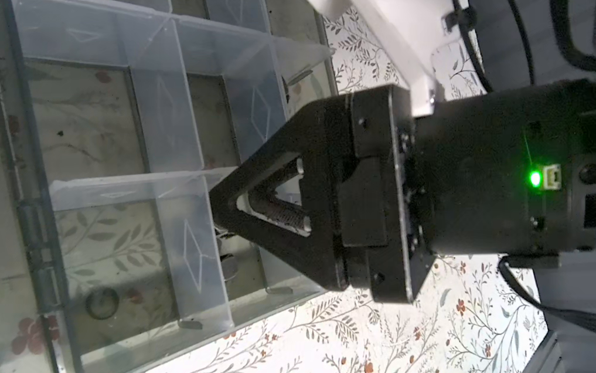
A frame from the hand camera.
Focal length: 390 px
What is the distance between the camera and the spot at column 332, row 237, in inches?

5.8in.

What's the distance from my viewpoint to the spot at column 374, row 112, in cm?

12.5cm.

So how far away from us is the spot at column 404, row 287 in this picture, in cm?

12.7cm.

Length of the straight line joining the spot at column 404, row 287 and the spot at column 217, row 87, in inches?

8.0in.

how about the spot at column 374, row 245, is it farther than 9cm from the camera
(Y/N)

Y.

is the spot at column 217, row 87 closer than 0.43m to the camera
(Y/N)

Y.

